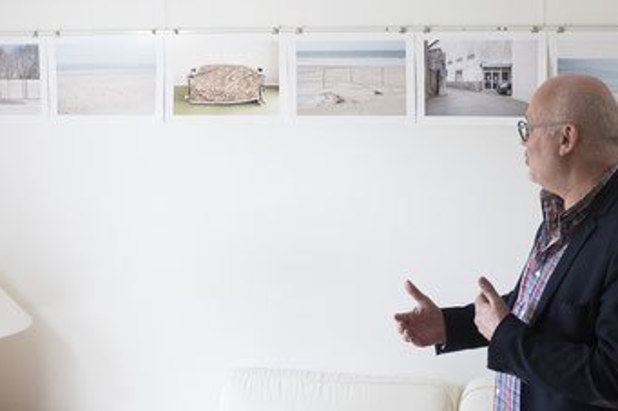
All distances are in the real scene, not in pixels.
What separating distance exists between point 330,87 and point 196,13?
0.56m

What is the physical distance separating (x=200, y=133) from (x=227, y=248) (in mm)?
425

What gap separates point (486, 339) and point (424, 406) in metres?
0.91

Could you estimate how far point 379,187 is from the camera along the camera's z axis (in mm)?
3072

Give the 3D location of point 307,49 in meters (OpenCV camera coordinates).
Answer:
(-0.01, -0.55, 3.09)

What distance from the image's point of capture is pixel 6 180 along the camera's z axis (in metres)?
3.39

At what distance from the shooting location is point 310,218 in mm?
3137

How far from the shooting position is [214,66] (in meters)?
3.17

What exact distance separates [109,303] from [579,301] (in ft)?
6.48

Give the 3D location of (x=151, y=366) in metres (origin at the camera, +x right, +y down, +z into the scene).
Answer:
(-0.57, 0.58, 3.29)

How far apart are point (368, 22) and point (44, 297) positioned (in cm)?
156

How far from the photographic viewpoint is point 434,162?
303cm

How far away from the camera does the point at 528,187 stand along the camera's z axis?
2.96m

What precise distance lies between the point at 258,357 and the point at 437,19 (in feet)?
4.44

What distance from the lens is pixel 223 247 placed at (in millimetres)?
3207

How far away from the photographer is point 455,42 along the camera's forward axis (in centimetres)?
297

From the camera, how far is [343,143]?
3095 mm

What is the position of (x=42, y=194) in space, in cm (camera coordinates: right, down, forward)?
(-97, -4, 335)
